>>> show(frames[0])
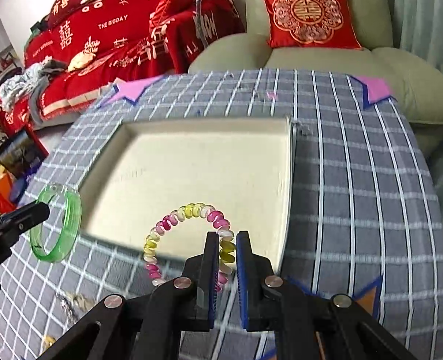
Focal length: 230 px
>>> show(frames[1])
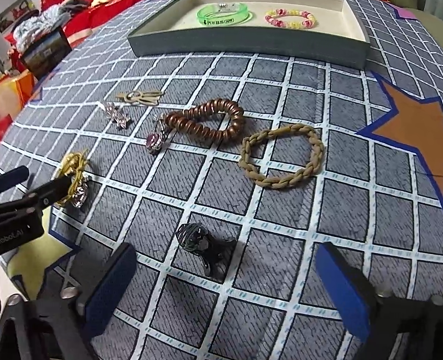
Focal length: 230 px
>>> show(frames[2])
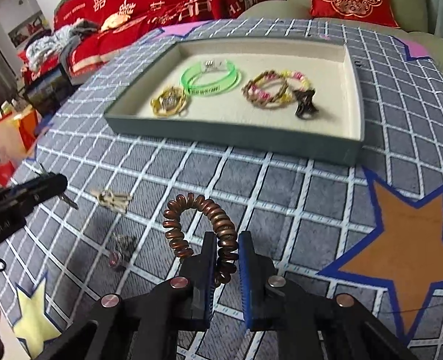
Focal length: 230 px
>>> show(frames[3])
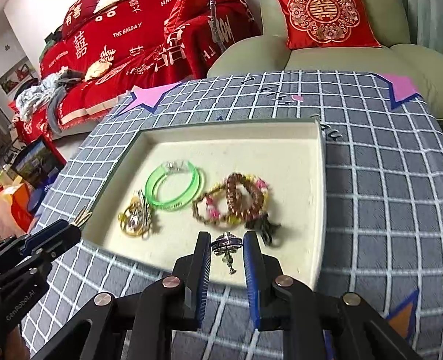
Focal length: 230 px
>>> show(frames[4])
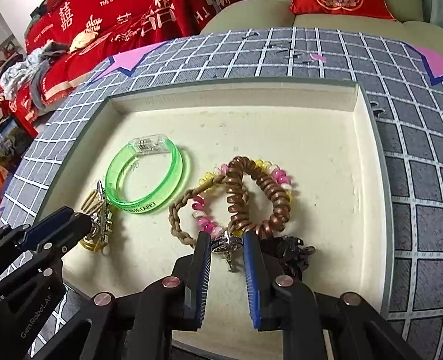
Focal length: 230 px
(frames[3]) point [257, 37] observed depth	31 inches
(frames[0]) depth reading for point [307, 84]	16 inches
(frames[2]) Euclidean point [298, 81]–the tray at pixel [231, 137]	5 inches
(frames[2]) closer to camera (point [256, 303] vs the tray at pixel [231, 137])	point [256, 303]
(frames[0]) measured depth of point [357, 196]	9 inches
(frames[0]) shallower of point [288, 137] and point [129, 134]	point [288, 137]
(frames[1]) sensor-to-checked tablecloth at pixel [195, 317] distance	4 inches
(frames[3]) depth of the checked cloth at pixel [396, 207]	8 inches
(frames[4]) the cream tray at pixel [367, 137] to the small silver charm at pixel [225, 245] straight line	5 inches
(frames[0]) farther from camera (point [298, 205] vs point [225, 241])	point [298, 205]
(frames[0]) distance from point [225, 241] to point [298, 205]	6 inches
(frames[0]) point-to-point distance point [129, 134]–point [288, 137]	11 inches
